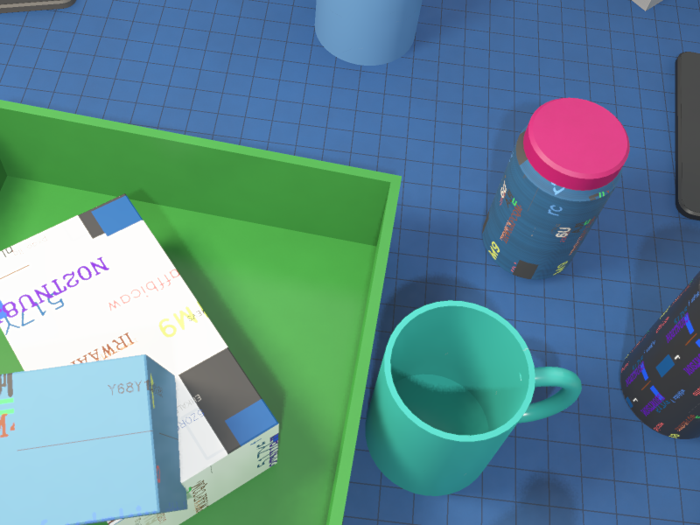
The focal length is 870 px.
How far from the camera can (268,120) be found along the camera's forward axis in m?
0.62

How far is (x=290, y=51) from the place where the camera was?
0.66 m

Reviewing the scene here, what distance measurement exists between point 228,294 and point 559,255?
0.21 metres

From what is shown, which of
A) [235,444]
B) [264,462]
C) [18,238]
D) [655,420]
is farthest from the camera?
[18,238]

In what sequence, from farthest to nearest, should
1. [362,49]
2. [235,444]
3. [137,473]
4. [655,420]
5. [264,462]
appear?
[362,49] > [655,420] > [264,462] > [235,444] > [137,473]

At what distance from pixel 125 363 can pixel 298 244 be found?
0.21 m

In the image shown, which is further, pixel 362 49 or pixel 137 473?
pixel 362 49

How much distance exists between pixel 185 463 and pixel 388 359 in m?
0.11

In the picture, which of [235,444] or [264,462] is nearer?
[235,444]

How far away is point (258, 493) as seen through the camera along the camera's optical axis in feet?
1.59

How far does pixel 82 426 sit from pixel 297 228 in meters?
0.24

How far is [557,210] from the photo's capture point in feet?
1.64

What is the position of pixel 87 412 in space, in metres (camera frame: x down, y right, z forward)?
(0.063, -0.111, 0.369)

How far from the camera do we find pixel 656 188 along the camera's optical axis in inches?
24.54

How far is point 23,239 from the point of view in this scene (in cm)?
55.4

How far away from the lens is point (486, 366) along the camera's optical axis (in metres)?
0.49

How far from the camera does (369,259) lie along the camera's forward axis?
569 millimetres

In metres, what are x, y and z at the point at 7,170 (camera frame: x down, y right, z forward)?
(-0.060, -0.224, 0.571)

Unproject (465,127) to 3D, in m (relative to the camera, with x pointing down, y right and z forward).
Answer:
(-0.098, 0.084, 0.637)

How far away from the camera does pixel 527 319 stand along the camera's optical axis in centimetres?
56.0

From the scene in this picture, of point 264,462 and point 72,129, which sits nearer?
point 264,462

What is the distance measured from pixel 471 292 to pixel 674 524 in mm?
181

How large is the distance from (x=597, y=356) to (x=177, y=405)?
0.27m
